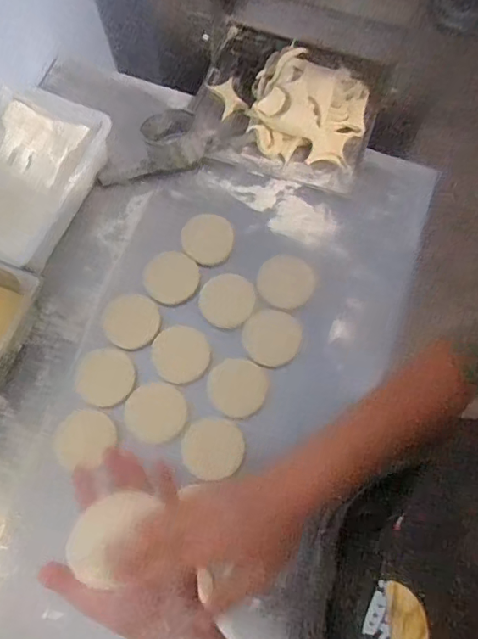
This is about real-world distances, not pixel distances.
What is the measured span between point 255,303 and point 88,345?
28.9cm

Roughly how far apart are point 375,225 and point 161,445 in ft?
1.745

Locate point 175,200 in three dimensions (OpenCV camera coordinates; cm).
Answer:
(-11.8, -21.9, 91.7)

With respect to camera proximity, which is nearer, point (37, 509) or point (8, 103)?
point (37, 509)

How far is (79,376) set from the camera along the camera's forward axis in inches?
32.18

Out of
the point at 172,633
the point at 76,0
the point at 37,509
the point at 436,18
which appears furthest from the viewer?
the point at 76,0

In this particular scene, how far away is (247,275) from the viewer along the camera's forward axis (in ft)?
2.841

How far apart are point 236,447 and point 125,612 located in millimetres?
352

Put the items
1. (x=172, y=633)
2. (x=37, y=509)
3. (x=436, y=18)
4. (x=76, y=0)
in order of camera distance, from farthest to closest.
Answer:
(x=76, y=0)
(x=436, y=18)
(x=37, y=509)
(x=172, y=633)

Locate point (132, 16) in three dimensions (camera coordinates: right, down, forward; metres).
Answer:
(-0.241, -0.686, 1.126)

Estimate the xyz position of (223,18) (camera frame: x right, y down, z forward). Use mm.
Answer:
(-32, -613, 1007)

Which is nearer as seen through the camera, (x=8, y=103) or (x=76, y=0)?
(x=8, y=103)

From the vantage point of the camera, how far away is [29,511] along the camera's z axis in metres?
0.755

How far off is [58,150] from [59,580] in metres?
0.760

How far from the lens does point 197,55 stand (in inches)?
46.62

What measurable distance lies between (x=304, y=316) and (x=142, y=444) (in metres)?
0.336

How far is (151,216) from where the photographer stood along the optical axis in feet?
2.950

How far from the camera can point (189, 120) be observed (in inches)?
36.33

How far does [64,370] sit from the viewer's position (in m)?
0.819

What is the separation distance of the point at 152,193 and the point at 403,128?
572mm

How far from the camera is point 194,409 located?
788 mm

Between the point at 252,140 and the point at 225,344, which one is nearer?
the point at 225,344

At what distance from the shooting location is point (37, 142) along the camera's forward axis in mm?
943
